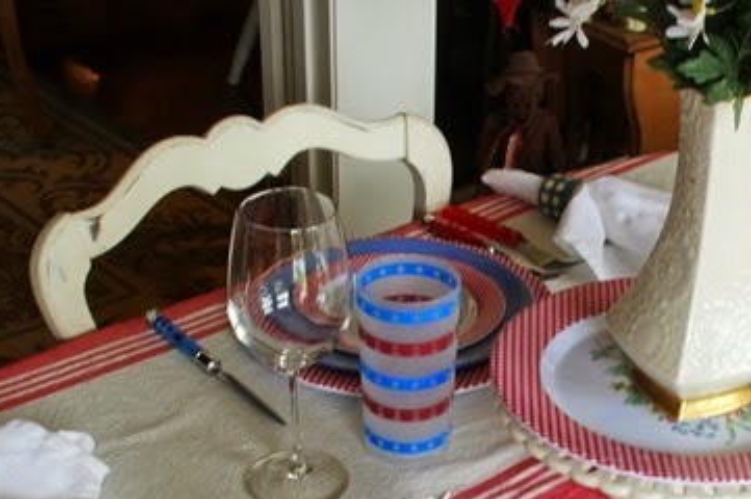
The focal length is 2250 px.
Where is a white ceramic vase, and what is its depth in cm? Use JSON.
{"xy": [708, 265], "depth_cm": 156.6}
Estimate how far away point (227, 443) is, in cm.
165.1
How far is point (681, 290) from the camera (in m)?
1.577
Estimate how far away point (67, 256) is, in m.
1.815
